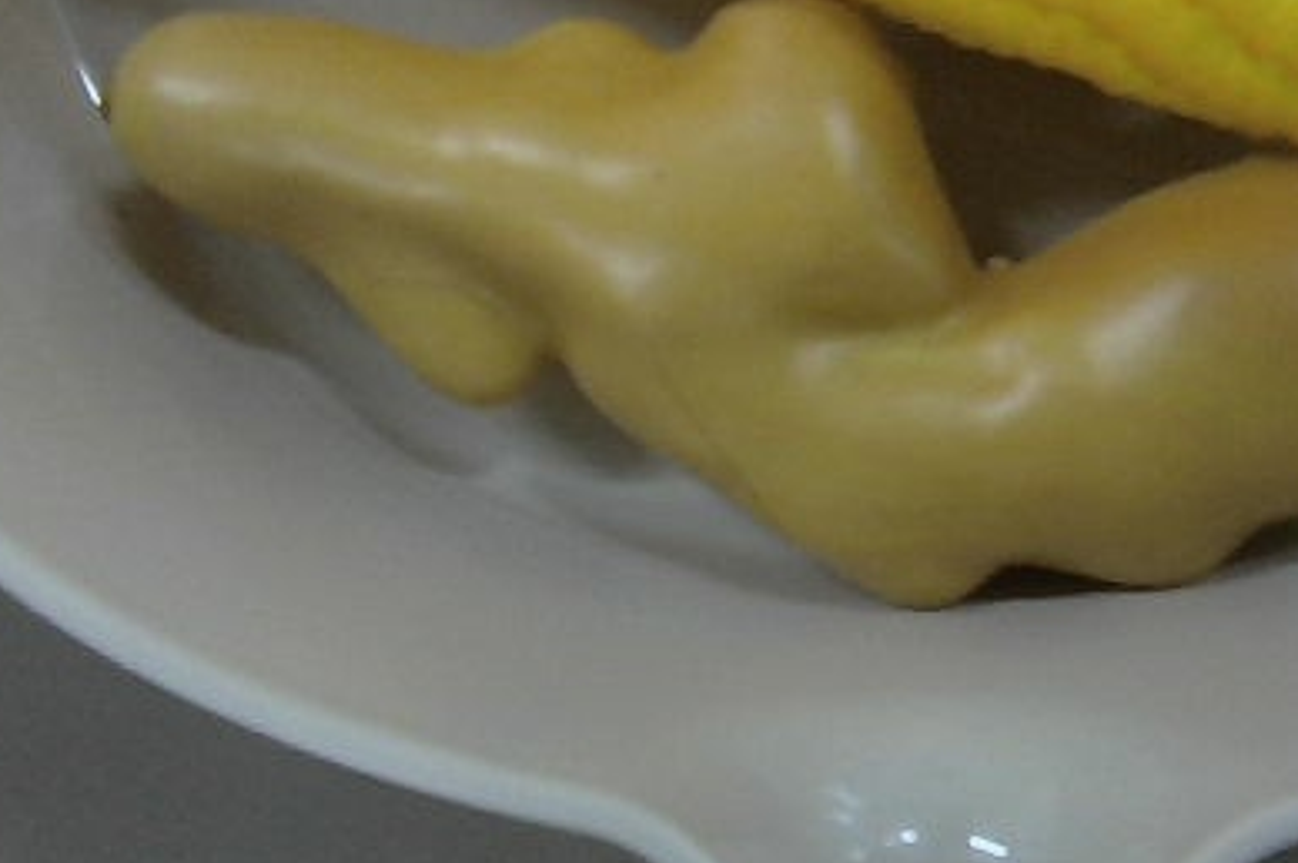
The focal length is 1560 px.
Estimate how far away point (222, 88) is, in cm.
15.0
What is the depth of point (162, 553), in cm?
13.7
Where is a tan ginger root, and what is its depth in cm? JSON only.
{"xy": [714, 225], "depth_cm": 14.4}
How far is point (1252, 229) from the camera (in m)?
0.147
